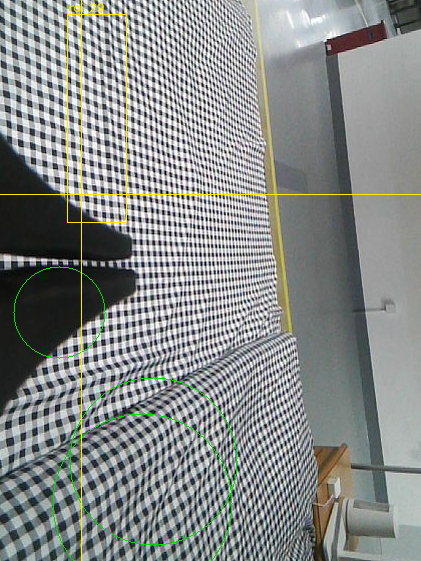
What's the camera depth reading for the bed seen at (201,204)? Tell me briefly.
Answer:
112 cm or so.
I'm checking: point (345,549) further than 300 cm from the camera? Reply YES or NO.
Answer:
NO
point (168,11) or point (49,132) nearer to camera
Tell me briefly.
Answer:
The closer one is point (49,132).
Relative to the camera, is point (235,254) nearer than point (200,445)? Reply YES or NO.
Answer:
NO
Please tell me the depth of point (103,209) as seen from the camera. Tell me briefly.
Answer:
I'd say 82 cm.
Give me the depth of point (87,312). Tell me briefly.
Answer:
9 cm, roughly.
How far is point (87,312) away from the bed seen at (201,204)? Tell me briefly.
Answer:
About 104 cm, straight-line.
